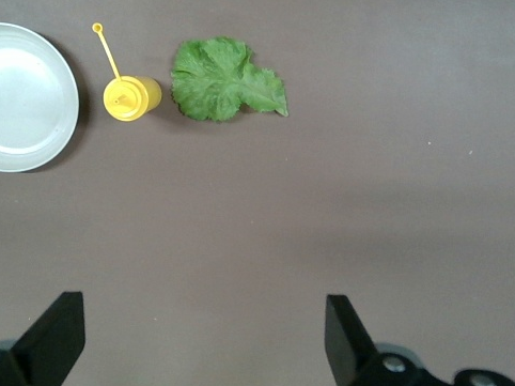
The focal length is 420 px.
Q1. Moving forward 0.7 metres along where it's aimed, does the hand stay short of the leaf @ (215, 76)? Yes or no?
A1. no

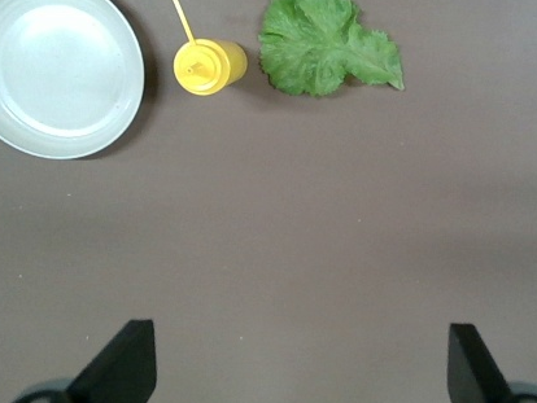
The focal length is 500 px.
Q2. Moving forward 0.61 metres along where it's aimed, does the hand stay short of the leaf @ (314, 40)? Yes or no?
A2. no

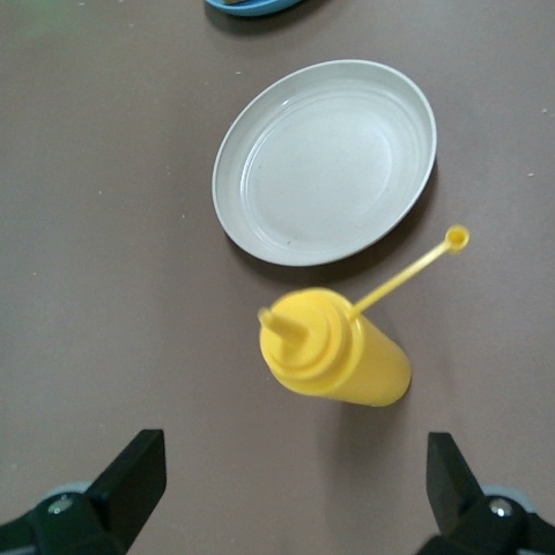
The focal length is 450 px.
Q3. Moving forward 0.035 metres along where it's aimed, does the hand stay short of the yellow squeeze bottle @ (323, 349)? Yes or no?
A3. no

